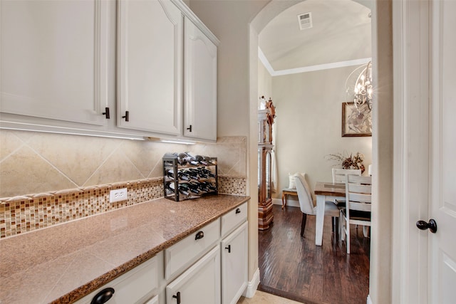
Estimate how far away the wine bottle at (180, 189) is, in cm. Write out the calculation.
Edge pixels: (169, 184), (190, 193)
Physical size ≈ 18.3 cm
Size in the image = √((190 - 169)² + (193 - 184)²) = 23 px
Focal length ≈ 200 px
Distance = focal length × physical size / size in the image = 200 × 18.3 / 23 = 159.1 cm
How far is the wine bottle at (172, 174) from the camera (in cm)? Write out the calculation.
Edge pixels: (166, 173), (180, 173)
Physical size ≈ 11.2 cm
Size in the image = 180 - 166 = 14 px
Distance = focal length × physical size / size in the image = 200 × 11.2 / 14 = 160.0 cm
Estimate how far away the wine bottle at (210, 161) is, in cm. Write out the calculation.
Edge pixels: (202, 160), (216, 160)
Physical size ≈ 12.9 cm
Size in the image = 216 - 202 = 14 px
Distance = focal length × physical size / size in the image = 200 × 12.9 / 14 = 184.3 cm
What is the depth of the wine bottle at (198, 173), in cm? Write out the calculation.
Edge pixels: (189, 173), (208, 173)
Physical size ≈ 17.2 cm
Size in the image = 208 - 189 = 19 px
Distance = focal length × physical size / size in the image = 200 × 17.2 / 19 = 181.1 cm
